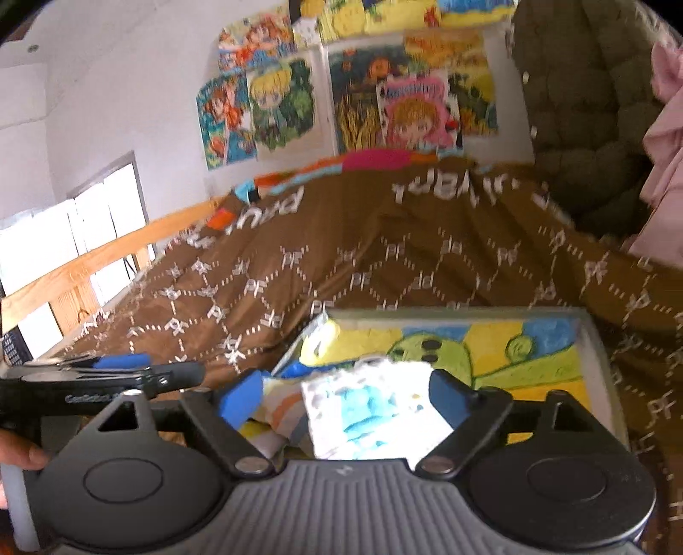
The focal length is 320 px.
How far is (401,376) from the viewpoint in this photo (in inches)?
9.62

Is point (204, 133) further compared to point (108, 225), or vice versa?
point (108, 225)

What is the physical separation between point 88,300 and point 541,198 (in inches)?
34.28

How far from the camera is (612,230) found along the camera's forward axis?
1.350 ft

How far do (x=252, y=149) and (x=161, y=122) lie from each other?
0.531 metres

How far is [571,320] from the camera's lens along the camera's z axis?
300mm

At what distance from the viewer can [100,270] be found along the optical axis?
0.597 m

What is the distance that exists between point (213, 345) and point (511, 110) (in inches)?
39.53

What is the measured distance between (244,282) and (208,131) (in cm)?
91.3

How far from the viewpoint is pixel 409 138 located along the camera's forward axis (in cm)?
88.3

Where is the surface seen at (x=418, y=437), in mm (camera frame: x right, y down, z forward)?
(51, 99, 204)

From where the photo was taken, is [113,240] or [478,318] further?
[113,240]

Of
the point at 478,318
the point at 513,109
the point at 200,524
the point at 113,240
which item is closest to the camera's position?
the point at 200,524

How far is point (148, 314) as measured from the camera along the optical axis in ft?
1.390

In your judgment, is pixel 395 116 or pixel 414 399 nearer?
pixel 414 399

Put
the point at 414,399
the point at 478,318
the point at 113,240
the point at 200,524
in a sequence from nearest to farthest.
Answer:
the point at 200,524 < the point at 414,399 < the point at 478,318 < the point at 113,240

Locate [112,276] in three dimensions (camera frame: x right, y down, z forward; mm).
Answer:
(-590, -50, 643)

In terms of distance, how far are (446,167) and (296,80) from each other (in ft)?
2.321

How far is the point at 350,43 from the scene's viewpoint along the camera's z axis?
0.785 m

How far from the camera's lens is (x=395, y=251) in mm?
488

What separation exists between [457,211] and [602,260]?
24.8cm

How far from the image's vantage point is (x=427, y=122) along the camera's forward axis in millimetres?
845

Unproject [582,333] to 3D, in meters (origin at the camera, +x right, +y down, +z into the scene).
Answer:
(0.264, 0.041, 0.279)
